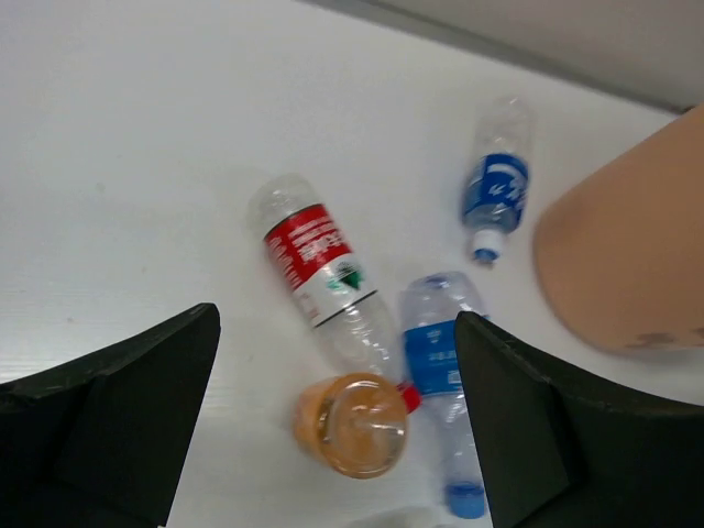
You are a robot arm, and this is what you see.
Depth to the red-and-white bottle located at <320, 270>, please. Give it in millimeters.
345
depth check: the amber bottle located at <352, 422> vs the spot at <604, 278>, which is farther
spot at <604, 278>
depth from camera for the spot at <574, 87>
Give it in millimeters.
655
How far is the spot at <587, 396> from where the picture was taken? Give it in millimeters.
73
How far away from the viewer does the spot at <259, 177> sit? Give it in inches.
16.4
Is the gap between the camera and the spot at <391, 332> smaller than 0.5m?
Yes.
